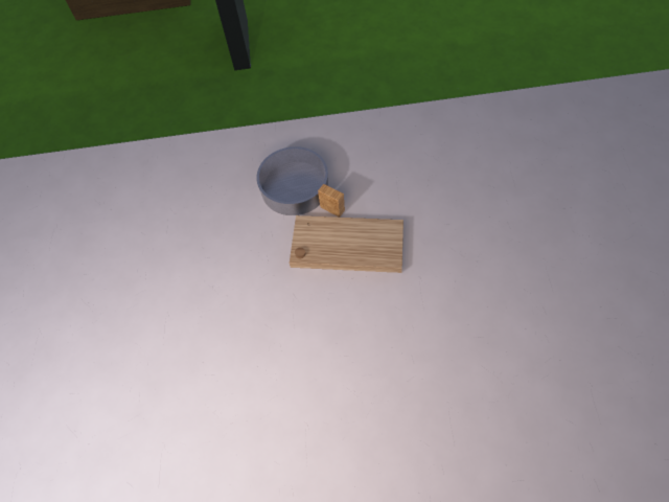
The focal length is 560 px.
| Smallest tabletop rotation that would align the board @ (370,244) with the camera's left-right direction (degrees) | 5 |
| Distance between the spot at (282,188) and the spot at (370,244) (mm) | 221 |
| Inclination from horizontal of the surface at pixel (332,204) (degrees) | 89 |
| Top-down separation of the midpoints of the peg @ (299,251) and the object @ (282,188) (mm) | 164 |
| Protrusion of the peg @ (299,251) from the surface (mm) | 8 |
